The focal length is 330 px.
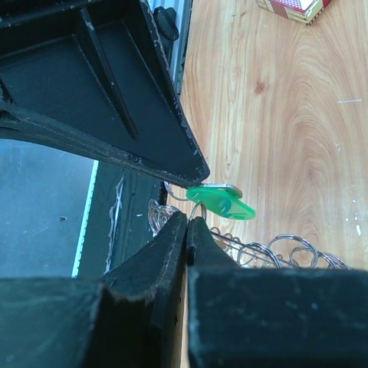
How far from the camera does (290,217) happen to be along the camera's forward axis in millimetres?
317

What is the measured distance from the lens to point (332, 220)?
0.967 feet

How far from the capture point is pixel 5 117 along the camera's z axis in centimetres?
10.7

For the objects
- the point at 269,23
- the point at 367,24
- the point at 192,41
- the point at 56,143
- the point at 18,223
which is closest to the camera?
the point at 56,143

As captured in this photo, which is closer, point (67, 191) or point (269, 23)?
point (269, 23)

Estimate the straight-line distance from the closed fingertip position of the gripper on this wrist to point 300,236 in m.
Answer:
0.193

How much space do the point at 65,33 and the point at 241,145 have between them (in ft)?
0.915

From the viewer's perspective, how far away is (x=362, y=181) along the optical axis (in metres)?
0.292

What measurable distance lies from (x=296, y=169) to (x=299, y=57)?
0.141 m

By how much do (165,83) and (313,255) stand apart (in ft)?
0.749

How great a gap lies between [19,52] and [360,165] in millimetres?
289

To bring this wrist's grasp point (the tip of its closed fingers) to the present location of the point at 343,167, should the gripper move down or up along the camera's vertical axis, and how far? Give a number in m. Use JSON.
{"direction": "up", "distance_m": 0.033}

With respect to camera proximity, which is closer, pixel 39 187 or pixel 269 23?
pixel 269 23

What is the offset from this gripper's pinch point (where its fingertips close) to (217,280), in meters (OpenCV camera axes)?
(0.001, -0.007, -0.116)

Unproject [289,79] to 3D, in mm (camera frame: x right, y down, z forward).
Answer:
(122, -121, 371)

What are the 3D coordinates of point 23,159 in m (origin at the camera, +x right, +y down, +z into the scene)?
(-0.292, -0.046, 0.614)

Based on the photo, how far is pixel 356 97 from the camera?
320 mm

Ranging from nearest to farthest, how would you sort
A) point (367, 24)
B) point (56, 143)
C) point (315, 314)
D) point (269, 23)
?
1. point (315, 314)
2. point (56, 143)
3. point (367, 24)
4. point (269, 23)

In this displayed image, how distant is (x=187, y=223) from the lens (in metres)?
0.137

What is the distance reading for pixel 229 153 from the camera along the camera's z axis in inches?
15.00

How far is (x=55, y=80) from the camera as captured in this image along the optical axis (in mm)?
118

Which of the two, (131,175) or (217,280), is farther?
(131,175)

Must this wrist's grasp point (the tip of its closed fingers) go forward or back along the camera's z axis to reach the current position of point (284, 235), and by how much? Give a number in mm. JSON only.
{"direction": "forward", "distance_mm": 165}

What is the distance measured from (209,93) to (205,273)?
41.5cm

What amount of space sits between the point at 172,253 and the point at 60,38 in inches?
3.38

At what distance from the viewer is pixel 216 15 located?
1.555 feet

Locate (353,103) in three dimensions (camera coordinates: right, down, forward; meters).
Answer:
(0.171, -0.081, 0.321)
